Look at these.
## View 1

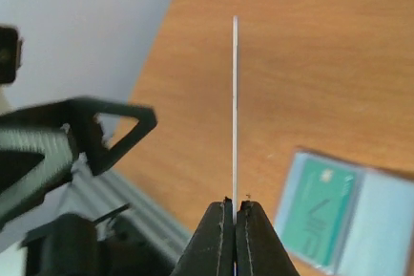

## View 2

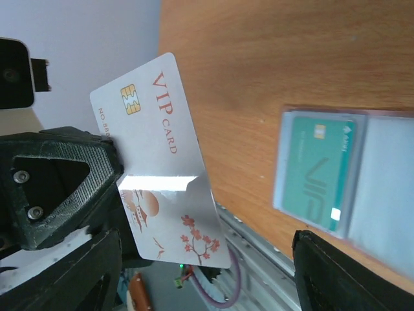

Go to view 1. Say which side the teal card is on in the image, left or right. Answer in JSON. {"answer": "right"}
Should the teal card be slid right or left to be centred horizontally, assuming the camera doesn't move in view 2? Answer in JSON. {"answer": "left"}
